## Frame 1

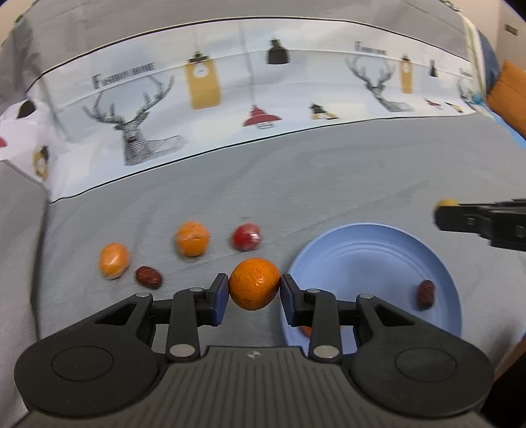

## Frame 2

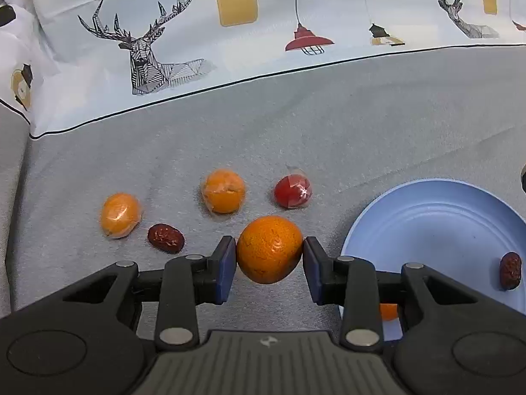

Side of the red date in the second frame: left.
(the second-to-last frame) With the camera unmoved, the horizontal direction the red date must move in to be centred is left.
